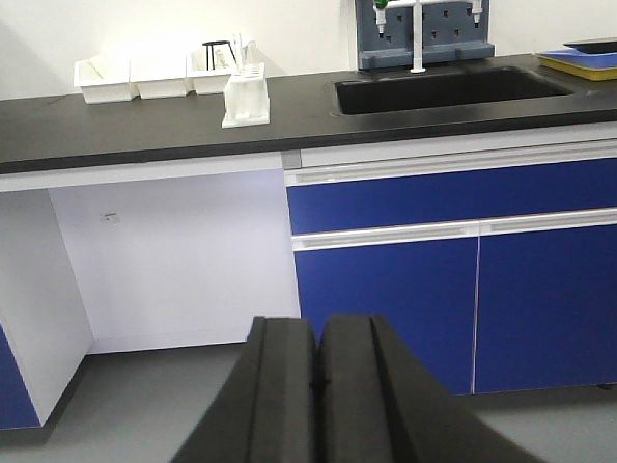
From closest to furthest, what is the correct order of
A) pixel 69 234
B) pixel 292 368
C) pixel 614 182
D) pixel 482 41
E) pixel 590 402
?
1. pixel 292 368
2. pixel 614 182
3. pixel 590 402
4. pixel 69 234
5. pixel 482 41

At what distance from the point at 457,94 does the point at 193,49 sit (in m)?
0.778

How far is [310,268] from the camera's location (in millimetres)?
1108

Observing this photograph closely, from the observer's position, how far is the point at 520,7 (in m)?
1.581

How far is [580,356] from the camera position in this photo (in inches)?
47.61

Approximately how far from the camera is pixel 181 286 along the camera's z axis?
4.987ft

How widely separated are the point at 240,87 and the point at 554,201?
68.8cm

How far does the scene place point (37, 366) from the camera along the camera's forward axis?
51.73 inches

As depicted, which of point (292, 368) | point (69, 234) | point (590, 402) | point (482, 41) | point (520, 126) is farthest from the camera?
point (482, 41)

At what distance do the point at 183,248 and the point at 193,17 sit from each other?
2.375ft

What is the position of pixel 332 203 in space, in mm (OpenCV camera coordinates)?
(50, -56, 1048)

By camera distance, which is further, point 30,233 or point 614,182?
point 30,233

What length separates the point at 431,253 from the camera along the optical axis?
1.097 metres

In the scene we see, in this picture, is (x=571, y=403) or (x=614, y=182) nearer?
(x=614, y=182)

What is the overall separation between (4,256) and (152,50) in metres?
0.796

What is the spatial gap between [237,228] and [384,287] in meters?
0.492

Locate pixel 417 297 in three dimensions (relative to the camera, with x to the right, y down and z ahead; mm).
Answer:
(242, 146, 1141)

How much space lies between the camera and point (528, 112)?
0.987 metres

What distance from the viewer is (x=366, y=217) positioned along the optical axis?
3.486 ft

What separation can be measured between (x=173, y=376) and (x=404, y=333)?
0.719m

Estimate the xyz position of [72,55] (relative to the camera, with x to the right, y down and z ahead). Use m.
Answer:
(-0.751, -0.561, 1.645)

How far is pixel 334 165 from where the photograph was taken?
101.3 centimetres

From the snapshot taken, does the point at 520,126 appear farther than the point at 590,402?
No
